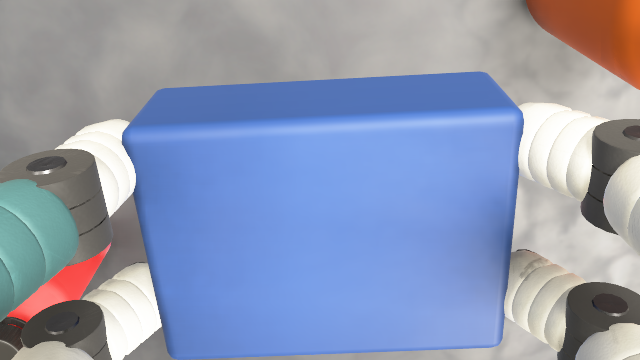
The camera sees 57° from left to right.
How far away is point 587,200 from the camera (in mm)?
108

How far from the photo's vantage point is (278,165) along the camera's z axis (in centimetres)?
11.8

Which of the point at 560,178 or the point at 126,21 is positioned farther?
the point at 126,21

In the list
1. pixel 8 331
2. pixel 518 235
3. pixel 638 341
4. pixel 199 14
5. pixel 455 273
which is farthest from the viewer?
pixel 518 235

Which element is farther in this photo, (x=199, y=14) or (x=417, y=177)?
(x=199, y=14)

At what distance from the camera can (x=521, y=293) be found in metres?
0.130

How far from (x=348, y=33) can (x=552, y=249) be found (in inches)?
7.51

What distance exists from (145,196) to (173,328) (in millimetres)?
34

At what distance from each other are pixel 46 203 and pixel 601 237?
35.8cm

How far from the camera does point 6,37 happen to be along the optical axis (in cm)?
32.0

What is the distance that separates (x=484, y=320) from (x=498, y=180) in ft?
0.116

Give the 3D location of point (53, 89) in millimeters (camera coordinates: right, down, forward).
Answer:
(-149, -51, 333)

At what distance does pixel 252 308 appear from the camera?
0.439 ft

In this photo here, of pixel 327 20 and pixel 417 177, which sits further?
pixel 327 20

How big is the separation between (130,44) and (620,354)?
286mm

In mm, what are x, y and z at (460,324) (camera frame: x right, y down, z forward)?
(32, 33, 135)

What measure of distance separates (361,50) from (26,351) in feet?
0.803

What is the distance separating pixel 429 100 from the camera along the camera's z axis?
121 mm

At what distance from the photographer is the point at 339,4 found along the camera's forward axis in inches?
12.29

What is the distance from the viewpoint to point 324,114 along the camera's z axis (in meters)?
0.117

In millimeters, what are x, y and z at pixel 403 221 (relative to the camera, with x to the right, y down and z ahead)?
(17, 9, 124)

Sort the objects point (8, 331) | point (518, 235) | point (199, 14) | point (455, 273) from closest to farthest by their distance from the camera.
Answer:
point (455, 273) < point (8, 331) < point (199, 14) < point (518, 235)

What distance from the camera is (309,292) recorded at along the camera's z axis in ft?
0.432
